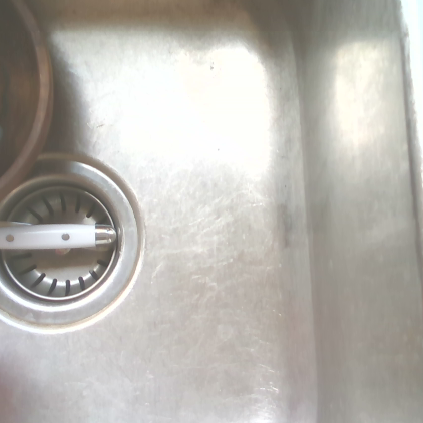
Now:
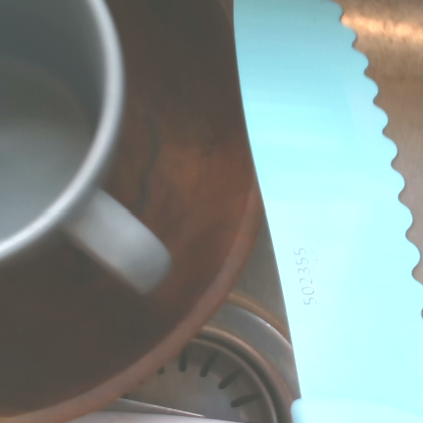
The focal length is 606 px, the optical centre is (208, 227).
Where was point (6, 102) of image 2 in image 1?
out of view
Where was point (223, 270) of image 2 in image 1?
[33, 130]
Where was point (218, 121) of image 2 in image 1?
[30, 58]
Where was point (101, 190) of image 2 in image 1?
out of view
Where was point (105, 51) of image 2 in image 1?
out of view
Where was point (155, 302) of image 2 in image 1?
[14, 159]
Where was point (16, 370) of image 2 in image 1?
out of view
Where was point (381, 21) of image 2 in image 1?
out of view
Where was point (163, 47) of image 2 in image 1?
out of view
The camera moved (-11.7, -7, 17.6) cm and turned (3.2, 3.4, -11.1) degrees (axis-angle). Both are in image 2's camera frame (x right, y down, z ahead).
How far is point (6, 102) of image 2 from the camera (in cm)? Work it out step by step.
Same point in image 1: out of view, so can't triangulate
Depth by eye ≈ 21.6 cm
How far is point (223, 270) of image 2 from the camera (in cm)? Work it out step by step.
Same point in image 1: (33, 130)
Lens distortion: small
With the camera's turn undone = (33, 130) rotated by (-3.2, -3.4, 11.1) degrees = (14, 127)
Parallax in x = 14 − 223 = -209 px
Pixels from centre = 14 − 208 = -194 px
Depth = (focal length × move right − pixels from centre × move ahead) / parallax = (606 × (-11.7) − (-194) × 17.6) / (-209) = (-7090.2 − (-3414.4)) / (-209) = -3675.8 / (-209) = 17.6 cm
